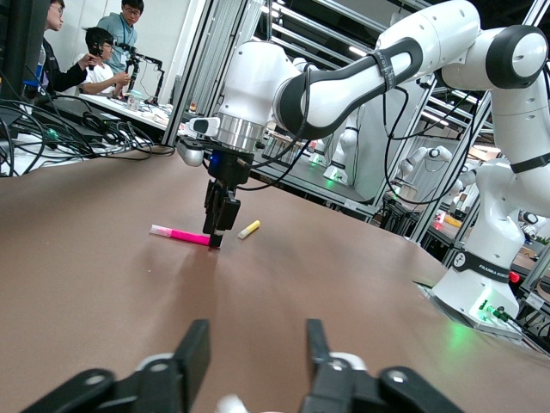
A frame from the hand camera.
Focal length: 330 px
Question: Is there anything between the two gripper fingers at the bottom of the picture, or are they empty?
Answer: No object is held

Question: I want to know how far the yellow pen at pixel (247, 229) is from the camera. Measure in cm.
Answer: 80.0 cm

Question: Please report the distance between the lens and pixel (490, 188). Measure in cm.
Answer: 81.6 cm

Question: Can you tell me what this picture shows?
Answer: A white robot arm reaches down to a pink marker-like object beside a small yellow one on a brown tabletop, with people at a desk and more robot arms in the background.

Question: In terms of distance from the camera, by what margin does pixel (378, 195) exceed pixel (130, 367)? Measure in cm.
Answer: 187.4 cm

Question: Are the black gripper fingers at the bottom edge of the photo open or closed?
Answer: Open

